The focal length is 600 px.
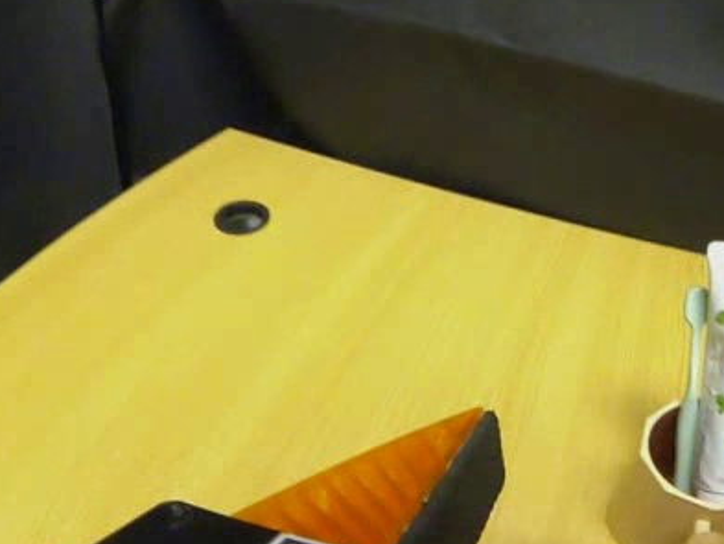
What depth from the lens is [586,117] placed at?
0.424 m

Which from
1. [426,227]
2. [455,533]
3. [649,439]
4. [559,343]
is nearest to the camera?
[455,533]

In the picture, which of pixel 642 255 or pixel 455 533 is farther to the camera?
pixel 642 255

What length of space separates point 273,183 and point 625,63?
34.0 cm

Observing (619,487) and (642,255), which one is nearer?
(619,487)

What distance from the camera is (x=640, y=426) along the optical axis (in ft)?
1.050

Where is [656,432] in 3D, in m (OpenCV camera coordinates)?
(0.120, 0.085, 0.229)

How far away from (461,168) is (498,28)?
14.9 centimetres

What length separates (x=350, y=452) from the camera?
1.079 ft

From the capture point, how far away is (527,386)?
359mm

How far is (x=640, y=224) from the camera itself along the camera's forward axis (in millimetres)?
463

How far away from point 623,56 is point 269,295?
1.089ft

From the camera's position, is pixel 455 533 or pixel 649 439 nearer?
pixel 455 533

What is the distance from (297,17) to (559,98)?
26.6cm

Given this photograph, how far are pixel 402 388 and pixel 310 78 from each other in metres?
0.342

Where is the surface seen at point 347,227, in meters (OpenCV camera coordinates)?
(-0.013, -0.041, 0.500)

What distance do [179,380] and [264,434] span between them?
72mm

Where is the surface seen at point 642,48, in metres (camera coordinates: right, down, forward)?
(0.196, -0.188, 0.367)

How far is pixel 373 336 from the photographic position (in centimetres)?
40.2

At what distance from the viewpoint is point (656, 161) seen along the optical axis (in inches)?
16.40

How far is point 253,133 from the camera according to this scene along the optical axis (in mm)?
650

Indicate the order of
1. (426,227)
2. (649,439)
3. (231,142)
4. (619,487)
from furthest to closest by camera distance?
(231,142) > (426,227) > (619,487) > (649,439)

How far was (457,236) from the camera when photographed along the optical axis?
488mm
